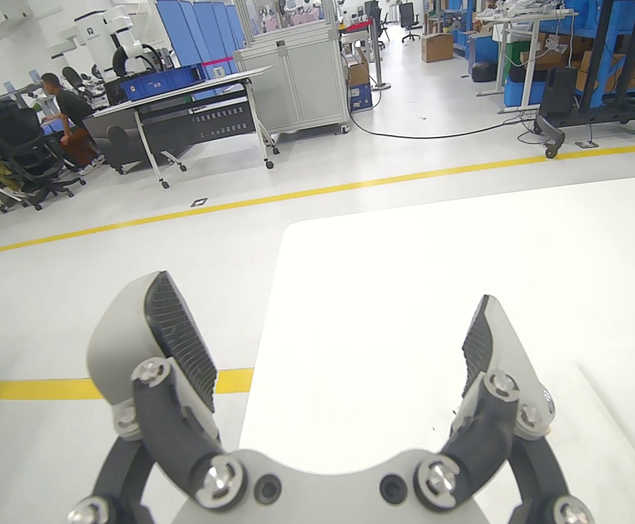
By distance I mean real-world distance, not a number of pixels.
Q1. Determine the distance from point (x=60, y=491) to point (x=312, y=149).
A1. 281.9 centimetres

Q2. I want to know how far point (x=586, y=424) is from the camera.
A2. 21.8 centimetres

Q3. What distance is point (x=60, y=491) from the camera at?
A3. 92.1 centimetres

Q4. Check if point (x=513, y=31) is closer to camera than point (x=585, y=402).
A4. no

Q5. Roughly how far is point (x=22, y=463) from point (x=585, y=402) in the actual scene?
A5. 168.3 centimetres

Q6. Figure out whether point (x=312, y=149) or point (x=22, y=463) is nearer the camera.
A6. point (x=22, y=463)

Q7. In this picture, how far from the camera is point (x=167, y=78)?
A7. 250.4 centimetres

